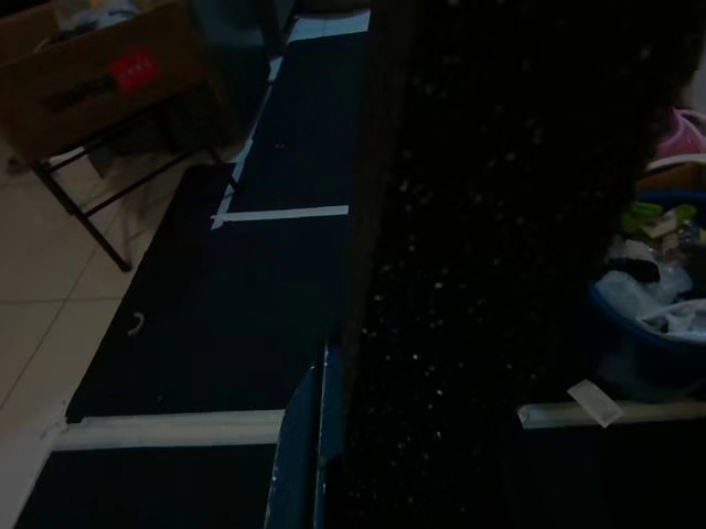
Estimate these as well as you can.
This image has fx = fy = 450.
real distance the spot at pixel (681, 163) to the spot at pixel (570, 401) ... 17 inches
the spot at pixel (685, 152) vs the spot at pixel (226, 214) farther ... the spot at pixel (226, 214)
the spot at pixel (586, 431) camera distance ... 29 inches
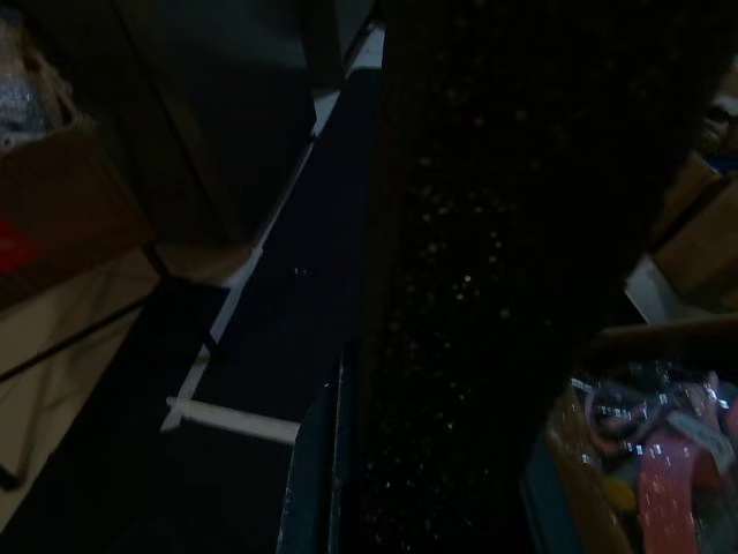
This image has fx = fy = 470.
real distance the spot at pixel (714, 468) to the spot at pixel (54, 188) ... 27 inches
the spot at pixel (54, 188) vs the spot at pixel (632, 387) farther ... the spot at pixel (54, 188)
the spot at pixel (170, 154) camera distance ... 36 inches
